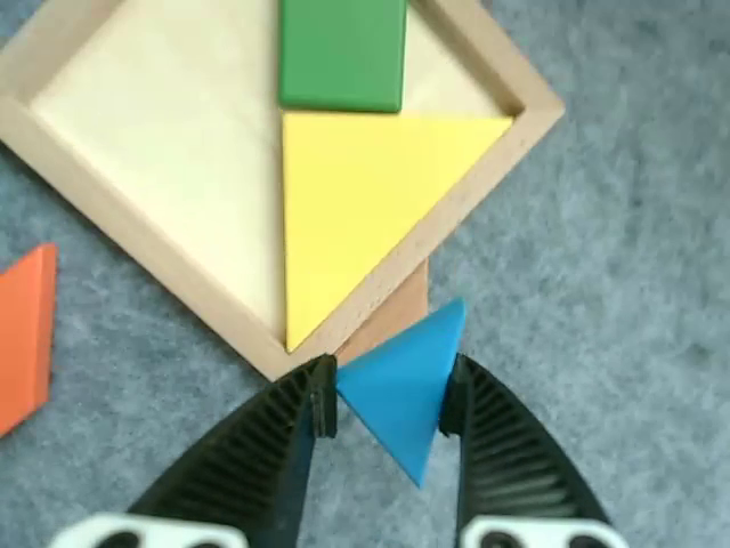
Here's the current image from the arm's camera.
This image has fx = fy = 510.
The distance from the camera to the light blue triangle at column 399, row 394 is 5 inches.
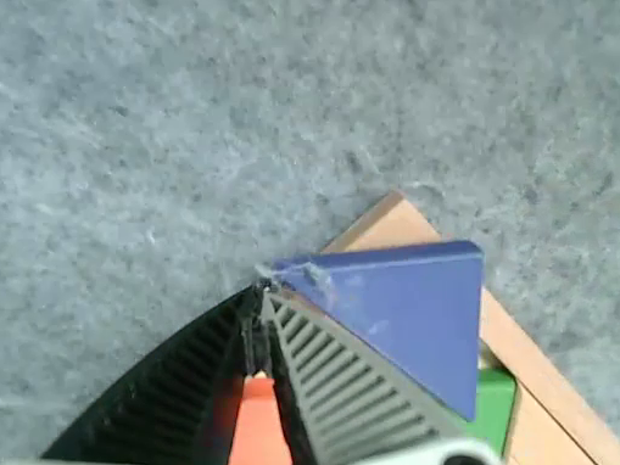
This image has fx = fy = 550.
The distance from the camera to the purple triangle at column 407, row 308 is 5 inches.
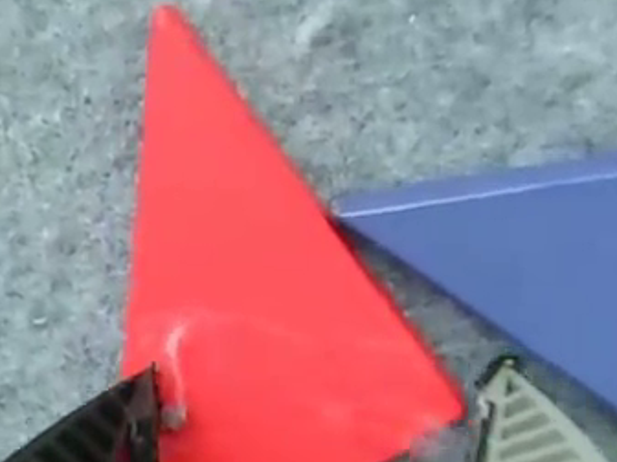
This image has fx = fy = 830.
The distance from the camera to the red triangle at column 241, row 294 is 5 inches.
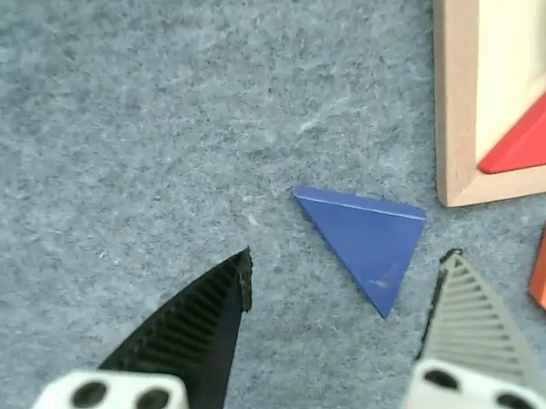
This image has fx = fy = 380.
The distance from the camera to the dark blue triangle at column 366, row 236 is 5 inches.
